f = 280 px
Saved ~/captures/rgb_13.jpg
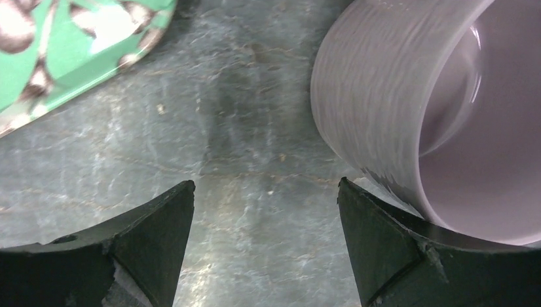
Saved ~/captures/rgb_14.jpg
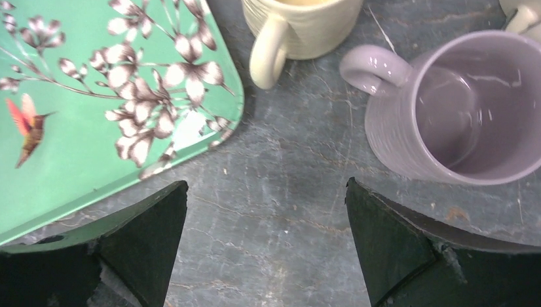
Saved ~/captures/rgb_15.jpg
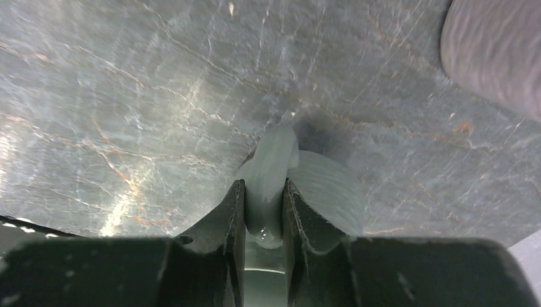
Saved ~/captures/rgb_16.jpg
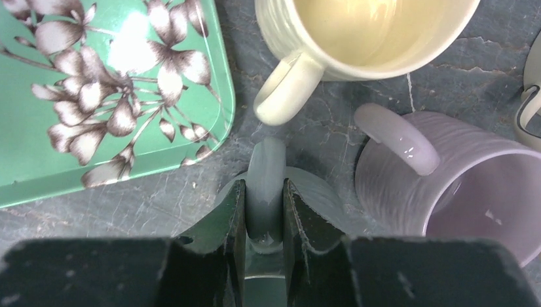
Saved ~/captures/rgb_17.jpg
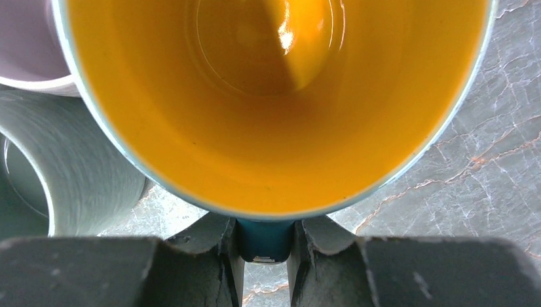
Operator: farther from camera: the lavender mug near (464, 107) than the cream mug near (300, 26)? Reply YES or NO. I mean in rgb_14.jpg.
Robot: YES.
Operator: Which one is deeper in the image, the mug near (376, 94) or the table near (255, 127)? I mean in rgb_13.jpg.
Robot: The table.
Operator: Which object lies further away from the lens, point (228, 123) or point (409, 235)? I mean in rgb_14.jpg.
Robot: Point (228, 123).
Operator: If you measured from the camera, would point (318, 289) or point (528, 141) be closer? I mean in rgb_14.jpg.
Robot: Point (528, 141).
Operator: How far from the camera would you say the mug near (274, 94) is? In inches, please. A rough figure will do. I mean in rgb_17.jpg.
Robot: 6 inches.
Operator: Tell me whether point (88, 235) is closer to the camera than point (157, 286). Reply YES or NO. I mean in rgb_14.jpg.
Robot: YES.
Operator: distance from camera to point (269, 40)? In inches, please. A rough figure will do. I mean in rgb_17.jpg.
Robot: 5 inches.
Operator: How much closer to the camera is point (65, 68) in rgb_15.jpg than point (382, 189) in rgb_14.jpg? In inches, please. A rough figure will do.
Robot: 4 inches.
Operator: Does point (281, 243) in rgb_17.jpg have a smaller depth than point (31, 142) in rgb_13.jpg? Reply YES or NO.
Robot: YES.
